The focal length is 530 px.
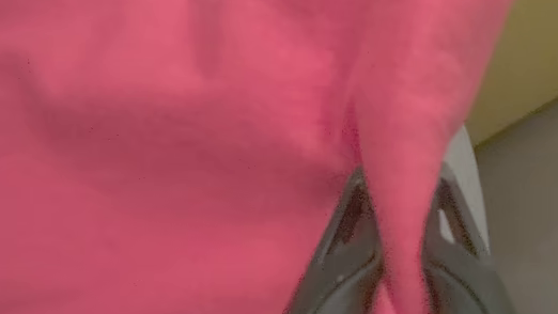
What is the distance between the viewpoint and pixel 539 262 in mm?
512

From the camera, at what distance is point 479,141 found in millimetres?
599

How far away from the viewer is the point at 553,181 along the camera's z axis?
0.54 metres

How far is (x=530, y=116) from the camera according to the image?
1.968 feet

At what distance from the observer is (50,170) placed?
145 mm

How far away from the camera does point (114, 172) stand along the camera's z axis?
0.14m

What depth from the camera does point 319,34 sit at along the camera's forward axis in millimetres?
117
